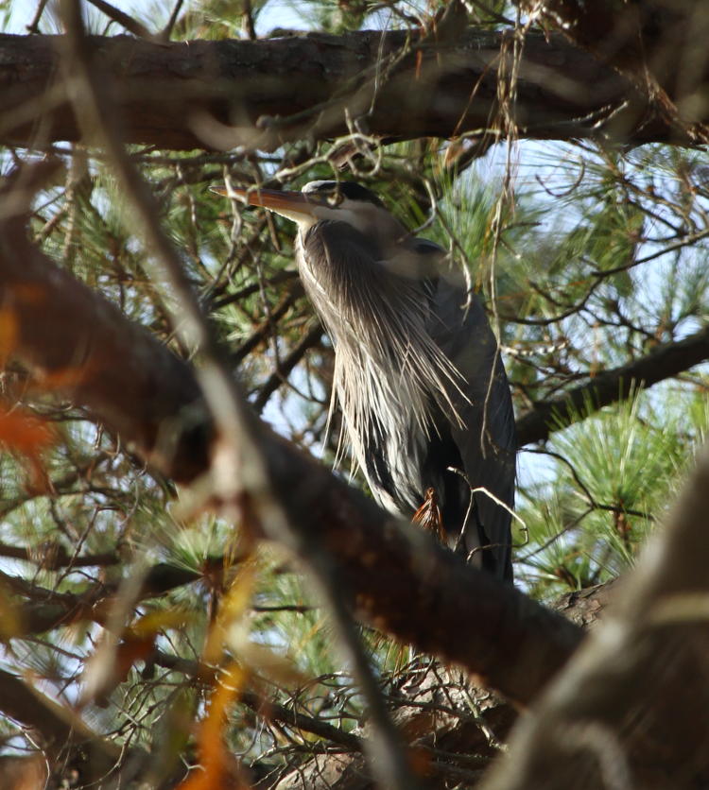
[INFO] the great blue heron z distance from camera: 6.5 feet
